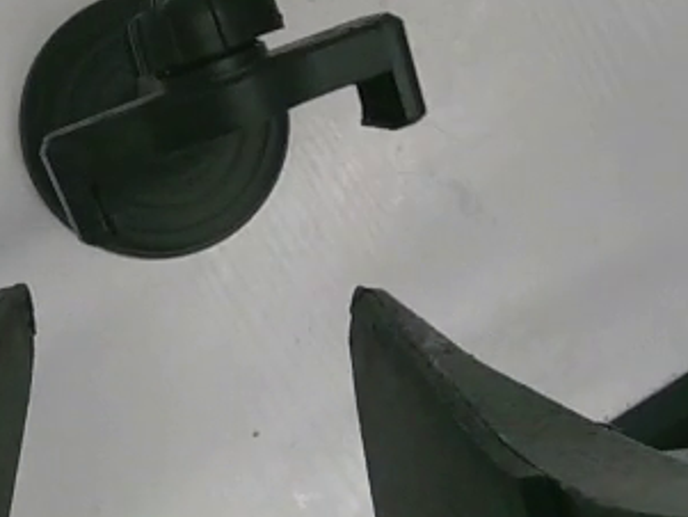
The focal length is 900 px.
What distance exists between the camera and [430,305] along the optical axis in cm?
39.8

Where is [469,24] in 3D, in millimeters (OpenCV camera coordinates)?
(54, -103, 401)

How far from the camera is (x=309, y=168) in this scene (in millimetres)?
384

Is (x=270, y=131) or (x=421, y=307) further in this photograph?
(x=421, y=307)

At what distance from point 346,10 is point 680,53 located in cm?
15.4

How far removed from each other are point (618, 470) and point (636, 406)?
359 millimetres

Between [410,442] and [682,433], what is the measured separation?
0.350 m

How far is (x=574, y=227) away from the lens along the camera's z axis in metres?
0.414

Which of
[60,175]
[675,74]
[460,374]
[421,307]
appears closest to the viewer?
[460,374]

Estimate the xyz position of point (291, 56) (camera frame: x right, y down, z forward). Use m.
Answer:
(-0.011, -0.040, 0.176)

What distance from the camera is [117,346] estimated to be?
1.195ft

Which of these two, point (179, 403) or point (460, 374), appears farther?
point (179, 403)

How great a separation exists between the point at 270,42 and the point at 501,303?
0.150m

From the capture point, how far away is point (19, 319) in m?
0.131

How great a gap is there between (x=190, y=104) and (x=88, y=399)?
0.223 m

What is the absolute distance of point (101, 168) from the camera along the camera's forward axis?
0.172 meters

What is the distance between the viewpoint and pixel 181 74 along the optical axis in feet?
0.576

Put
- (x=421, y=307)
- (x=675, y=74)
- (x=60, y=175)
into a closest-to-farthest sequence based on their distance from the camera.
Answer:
(x=60, y=175)
(x=421, y=307)
(x=675, y=74)

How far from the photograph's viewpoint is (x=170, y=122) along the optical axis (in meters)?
0.171

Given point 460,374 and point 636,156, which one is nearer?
point 460,374

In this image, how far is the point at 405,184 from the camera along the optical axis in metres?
0.394

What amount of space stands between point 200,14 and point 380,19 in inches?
1.45

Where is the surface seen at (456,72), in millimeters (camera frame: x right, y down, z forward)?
(48, -82, 400)
